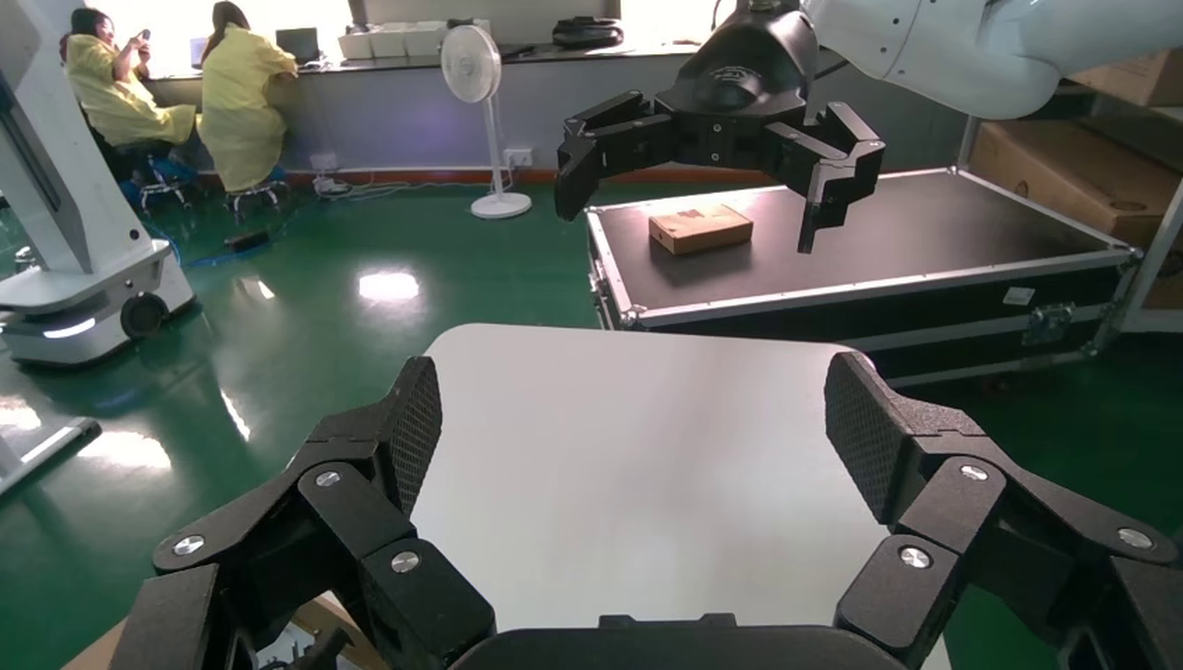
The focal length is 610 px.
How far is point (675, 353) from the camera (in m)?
0.780
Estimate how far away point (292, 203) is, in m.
3.078
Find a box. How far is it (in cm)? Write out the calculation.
Location: (688, 231)
Opposite edges: (654, 238), (748, 219)
Apparent size = sqrt((748 - 654)^2 + (238 - 219)^2) = 96 px
Real size ≈ 26.1 cm
Depth = focal length * real size / apparent size = 610 * 26.1 / 96 = 165.8 cm
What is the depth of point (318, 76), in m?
3.109
